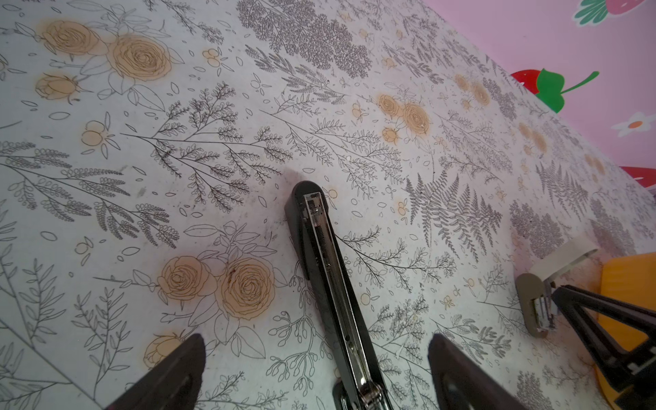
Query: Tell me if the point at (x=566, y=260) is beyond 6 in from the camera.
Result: Yep.
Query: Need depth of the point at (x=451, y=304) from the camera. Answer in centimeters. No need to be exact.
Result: 23 cm.
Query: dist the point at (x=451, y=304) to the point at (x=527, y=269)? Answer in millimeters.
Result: 150 mm.
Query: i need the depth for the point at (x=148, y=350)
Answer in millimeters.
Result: 134 mm.
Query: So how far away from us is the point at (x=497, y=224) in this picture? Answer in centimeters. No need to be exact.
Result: 29 cm.
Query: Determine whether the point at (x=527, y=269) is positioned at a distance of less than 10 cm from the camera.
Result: Nope.
